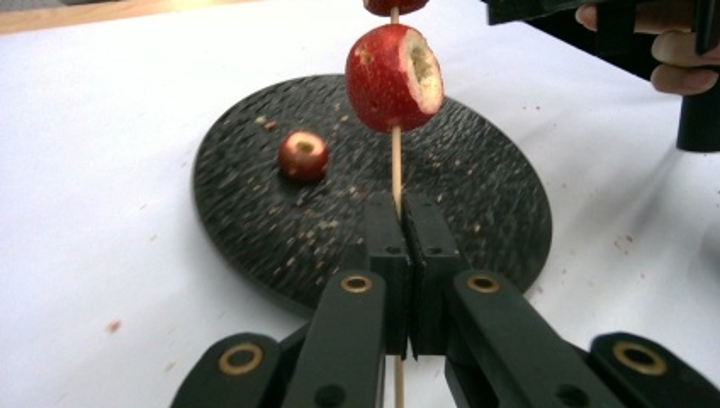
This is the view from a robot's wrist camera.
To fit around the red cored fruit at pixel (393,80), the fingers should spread 2.4 cm.
